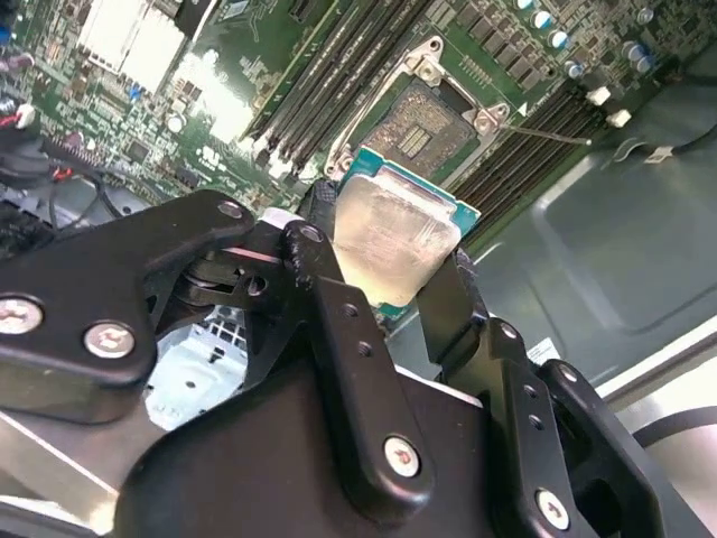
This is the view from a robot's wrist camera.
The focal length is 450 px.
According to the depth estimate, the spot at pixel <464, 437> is 81 mm from the camera.
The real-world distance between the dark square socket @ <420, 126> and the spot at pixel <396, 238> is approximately 143 mm.
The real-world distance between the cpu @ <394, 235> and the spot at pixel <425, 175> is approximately 151 mm.
